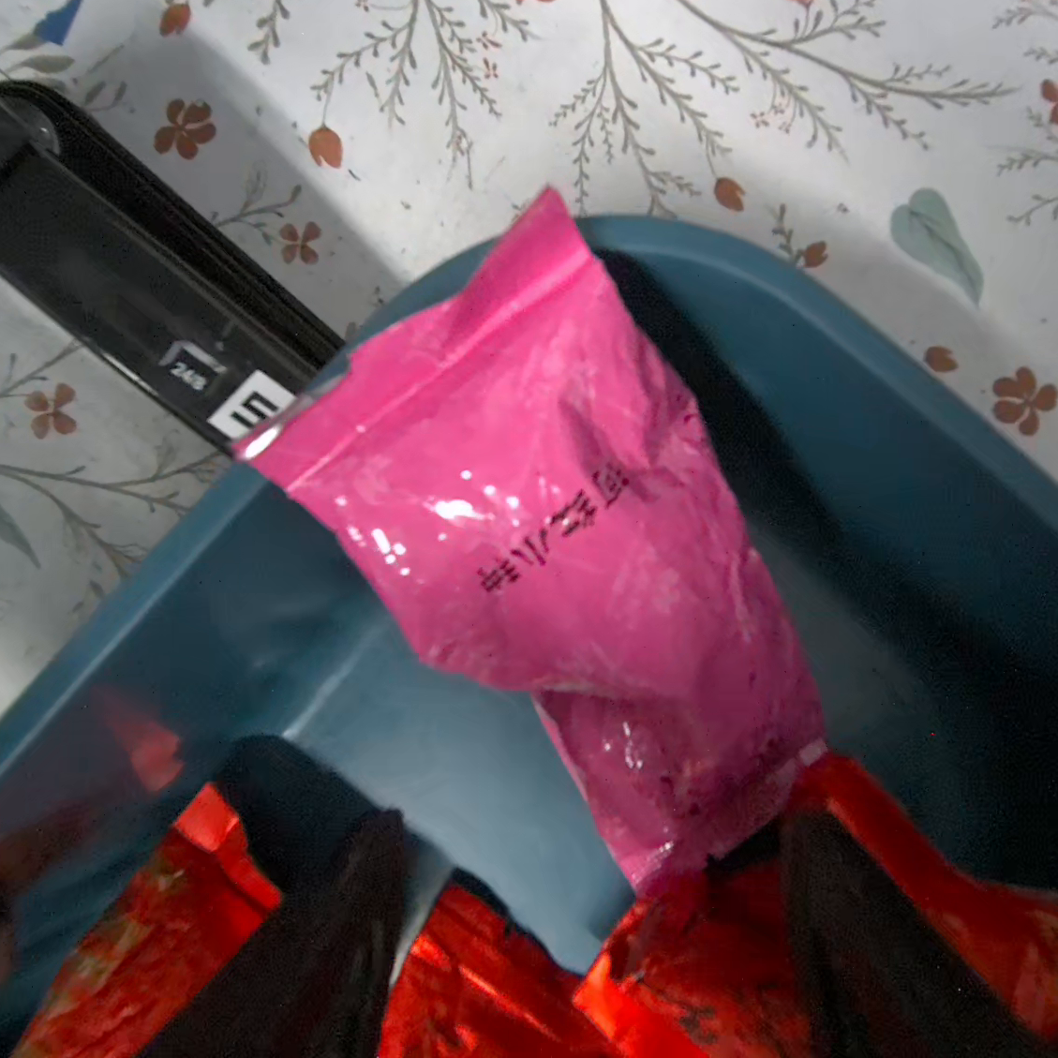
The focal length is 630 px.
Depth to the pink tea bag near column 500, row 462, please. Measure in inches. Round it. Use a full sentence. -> From the lens, the pink tea bag near column 500, row 462 is about 3 in away.
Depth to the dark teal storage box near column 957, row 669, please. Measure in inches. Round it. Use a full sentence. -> From the lens, the dark teal storage box near column 957, row 669 is about 6 in away.
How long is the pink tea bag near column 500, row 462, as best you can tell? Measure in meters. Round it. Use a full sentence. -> From one end to the other, the pink tea bag near column 500, row 462 is roughly 0.10 m.
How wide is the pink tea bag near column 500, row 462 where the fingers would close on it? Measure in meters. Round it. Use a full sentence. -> To grasp the pink tea bag near column 500, row 462, the gripper must open about 0.05 m.
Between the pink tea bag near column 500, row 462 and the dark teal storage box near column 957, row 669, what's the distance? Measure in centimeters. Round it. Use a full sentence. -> The Euclidean distance from the pink tea bag near column 500, row 462 to the dark teal storage box near column 957, row 669 measures 12 cm.
